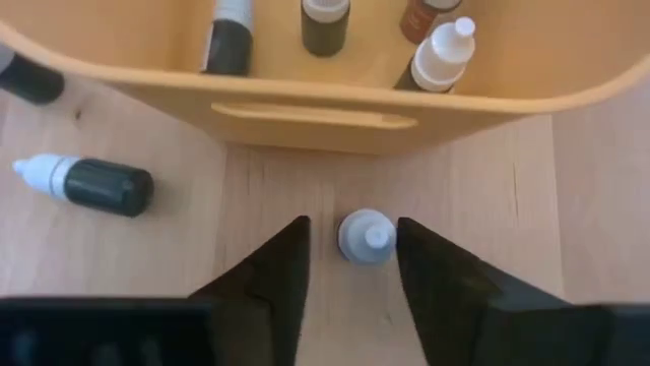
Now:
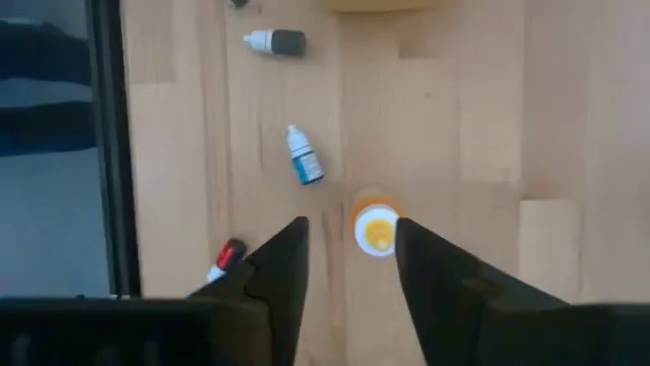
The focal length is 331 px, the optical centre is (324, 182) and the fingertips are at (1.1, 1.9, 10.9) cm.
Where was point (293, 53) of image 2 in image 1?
[115, 206]
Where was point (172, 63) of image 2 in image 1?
out of view
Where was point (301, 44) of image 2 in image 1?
[134, 193]
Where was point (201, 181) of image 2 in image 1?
out of view
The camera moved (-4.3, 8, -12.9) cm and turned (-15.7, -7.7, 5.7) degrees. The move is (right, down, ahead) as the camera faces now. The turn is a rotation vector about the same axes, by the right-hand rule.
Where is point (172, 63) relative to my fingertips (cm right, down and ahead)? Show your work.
Match in image 1: out of view, so can't triangulate
Depth ≈ 28.2 cm
Right of the camera ≈ -13.1 cm
Down from the camera ≈ -10.2 cm
From the fingertips = (right, down, depth) − fingertips = (-13.1, -10.2, 28.2) − (1.1, 1.9, 10.9) = (-14.2, -12.1, 17.3) cm
Between the fingers? no
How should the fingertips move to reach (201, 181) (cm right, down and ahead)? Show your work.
Match in image 1: out of view, so can't triangulate
Depth ≈ 28.7 cm
Right of the camera = (x − centre x) × depth / focal length = (201 − 324) × 28.7 / 331 = -10.7 cm
Down from the camera = (y − centre y) × depth / focal length = (181 − 182) × 28.7 / 331 = -0.1 cm
From the fingertips = (right, down, depth) − fingertips = (-10.7, -0.1, 28.7) − (1.1, 1.9, 10.9) = (-11.8, -2.0, 17.8) cm
Between the fingers? no
